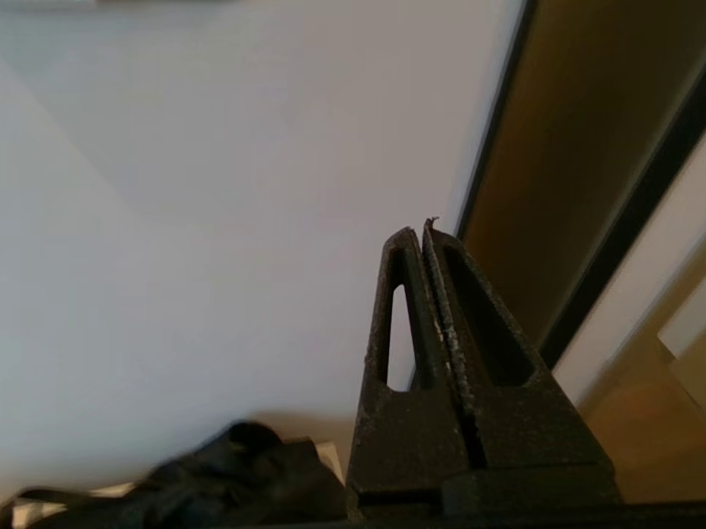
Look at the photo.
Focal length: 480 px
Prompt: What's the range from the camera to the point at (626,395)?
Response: 1.780 m

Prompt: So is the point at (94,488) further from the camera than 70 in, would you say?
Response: no

